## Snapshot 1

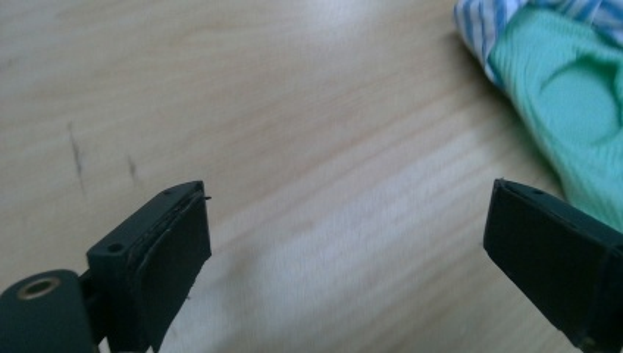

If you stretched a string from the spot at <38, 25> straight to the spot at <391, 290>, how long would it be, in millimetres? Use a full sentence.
Going straight from the spot at <38, 25> to the spot at <391, 290> covers 238 millimetres.
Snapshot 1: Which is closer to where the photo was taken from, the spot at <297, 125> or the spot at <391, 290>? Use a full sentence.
For the spot at <297, 125> versus the spot at <391, 290>, closer to the camera is the spot at <391, 290>.
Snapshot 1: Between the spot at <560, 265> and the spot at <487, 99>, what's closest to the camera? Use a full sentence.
The nearer to the camera, of the spot at <560, 265> and the spot at <487, 99>, is the spot at <560, 265>.
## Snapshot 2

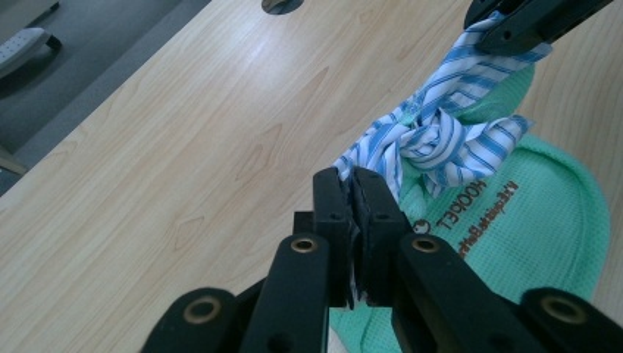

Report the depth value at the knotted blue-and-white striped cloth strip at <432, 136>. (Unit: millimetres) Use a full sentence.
The depth at the knotted blue-and-white striped cloth strip at <432, 136> is 105 millimetres.
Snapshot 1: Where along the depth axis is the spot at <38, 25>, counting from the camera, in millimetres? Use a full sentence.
In camera coordinates, the spot at <38, 25> has a depth of 183 millimetres.
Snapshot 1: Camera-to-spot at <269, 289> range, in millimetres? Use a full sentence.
The distance between the lens and the spot at <269, 289> is 120 millimetres.
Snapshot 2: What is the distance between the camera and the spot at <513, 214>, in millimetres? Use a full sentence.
Seen from the camera, the spot at <513, 214> lies at a depth of 200 millimetres.
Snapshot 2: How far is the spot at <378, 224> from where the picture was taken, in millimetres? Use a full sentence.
The z-distance from the camera to the spot at <378, 224> is 73 millimetres.
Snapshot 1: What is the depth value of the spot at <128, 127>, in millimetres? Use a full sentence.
The depth at the spot at <128, 127> is 152 millimetres.
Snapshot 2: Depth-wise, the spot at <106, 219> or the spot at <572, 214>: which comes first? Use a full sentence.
For the spot at <106, 219> versus the spot at <572, 214>, closer to the camera is the spot at <572, 214>.
